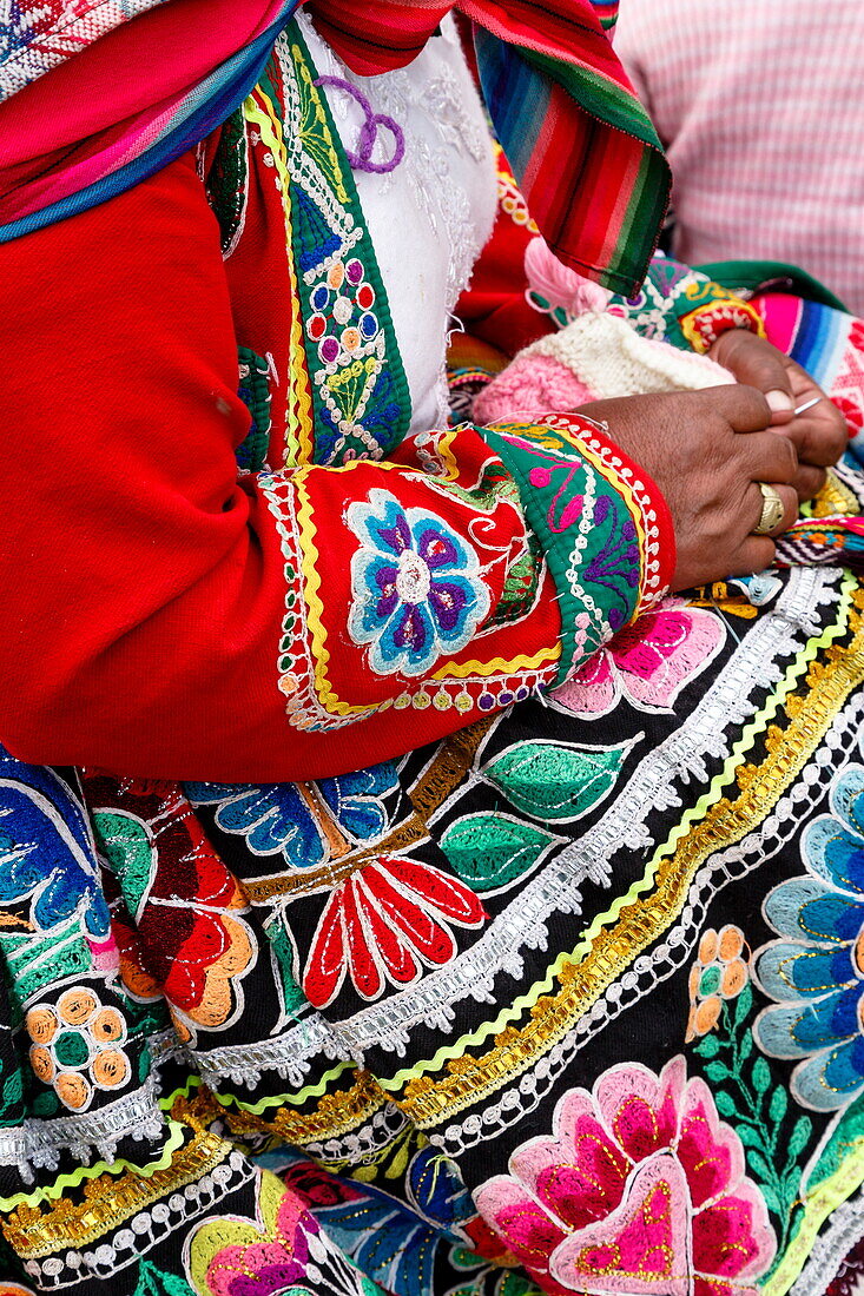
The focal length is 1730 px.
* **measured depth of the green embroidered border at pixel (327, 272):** 97.1 cm
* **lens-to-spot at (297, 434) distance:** 99.8 cm
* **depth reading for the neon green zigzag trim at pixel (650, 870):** 103.3 cm
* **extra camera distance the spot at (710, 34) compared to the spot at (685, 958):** 43.6 cm
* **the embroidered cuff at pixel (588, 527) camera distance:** 102.7 cm
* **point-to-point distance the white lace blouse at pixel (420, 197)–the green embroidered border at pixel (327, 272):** 10.5 cm
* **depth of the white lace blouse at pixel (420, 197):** 104.0 cm
